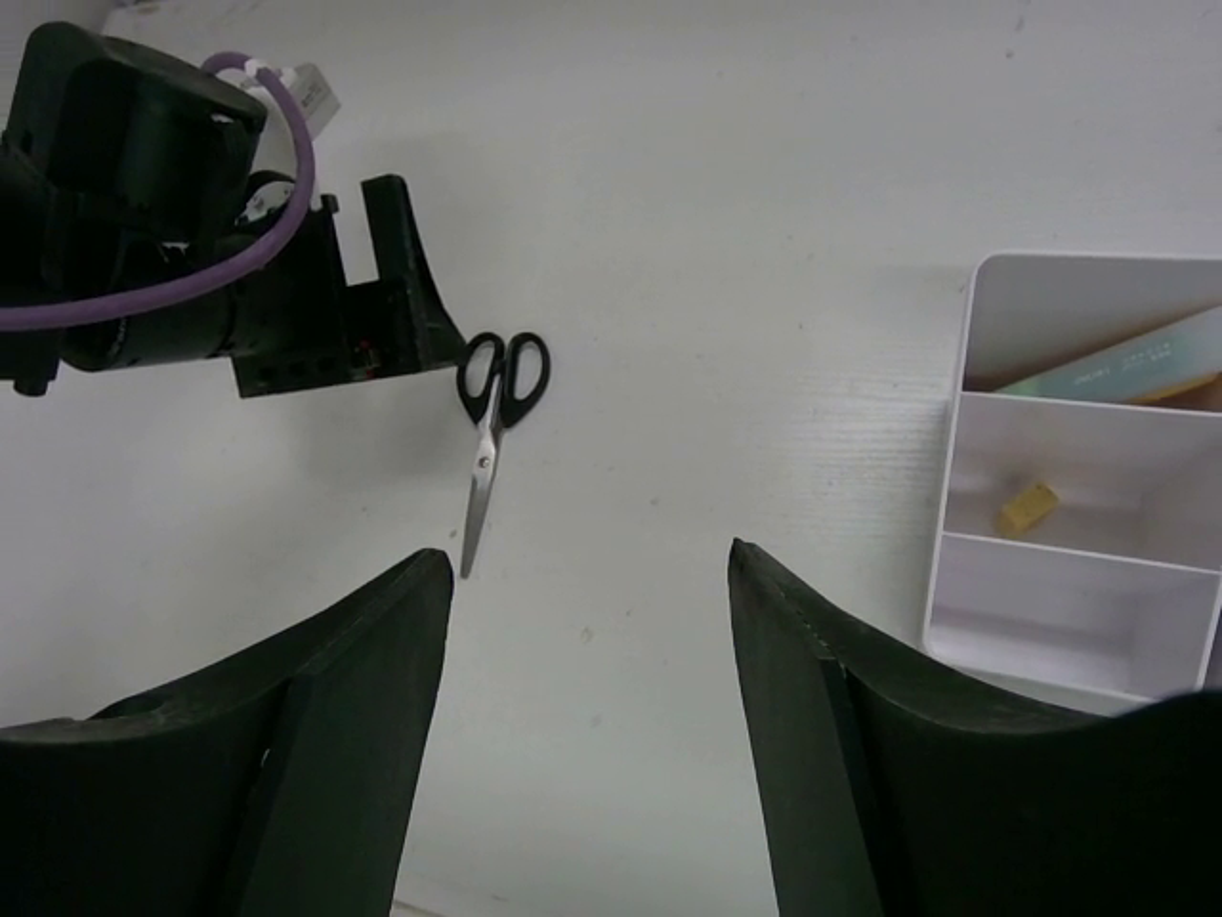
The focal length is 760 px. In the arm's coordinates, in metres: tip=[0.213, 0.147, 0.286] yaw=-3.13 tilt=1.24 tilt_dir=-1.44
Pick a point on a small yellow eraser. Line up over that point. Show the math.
Small yellow eraser: at (1037, 501)
Going straight down, the gripper lands at: (776, 668)
Error right in the image ≈ 0.128 m
Error up in the image ≈ 0.067 m
Image right, in the arm's axes = (cos(yaw), sin(yaw)) = (cos(-3.13), sin(-3.13)) = (-1.000, -0.012)
Image up, in the arm's axes = (-sin(yaw), cos(yaw)) = (0.012, -1.000)
Move = error right · image right + error up · image up = 0.128 · (-1.000, -0.012) + 0.067 · (0.012, -1.000) = (-0.127, -0.069) m
Goal = tip + move = (0.213, 0.147) + (-0.127, -0.069) = (0.086, 0.078) m
Length of the move = √((-0.127)² + (-0.069)²) = 0.145 m
Lined up before moving (within 0.02 m)? 0.145 ≥ 0.02, so no
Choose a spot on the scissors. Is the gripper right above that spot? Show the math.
Scissors: at (493, 409)
Going straight down, the gripper lands at: (776, 668)
Error right in the image ≈ -0.161 m
Error up in the image ≈ 0.163 m
Image right, in the arm's axes = (cos(yaw), sin(yaw)) = (cos(-3.13), sin(-3.13)) = (-1.000, -0.012)
Image up, in the arm's axes = (-sin(yaw), cos(yaw)) = (0.012, -1.000)
Move = error right · image right + error up · image up = -0.161 · (-1.000, -0.012) + 0.163 · (0.012, -1.000) = (0.163, -0.161) m
Goal = tip + move = (0.213, 0.147) + (0.163, -0.161) = (0.376, -0.014) m
Length of the move = √(0.163² + (-0.161)²) = 0.229 m
Lined up (within 0.02 m)? 0.229 ≥ 0.02, so no
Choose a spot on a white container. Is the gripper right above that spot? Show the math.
White container: at (1096, 606)
Going straight down, the gripper lands at: (776, 668)
Error right in the image ≈ 0.147 m
Error up in the image ≈ 0.021 m
Image right, in the arm's axes = (cos(yaw), sin(yaw)) = (cos(-3.13), sin(-3.13)) = (-1.000, -0.012)
Image up, in the arm's axes = (-sin(yaw), cos(yaw)) = (0.012, -1.000)
Move = error right · image right + error up · image up = 0.147 · (-1.000, -0.012) + 0.021 · (0.012, -1.000) = (-0.147, -0.023) m
Goal = tip + move = (0.213, 0.147) + (-0.147, -0.023) = (0.066, 0.124) m
Length of the move = √((-0.147)² + (-0.023)²) = 0.149 m
Lined up (within 0.02 m)? 0.149 ≥ 0.02, so no
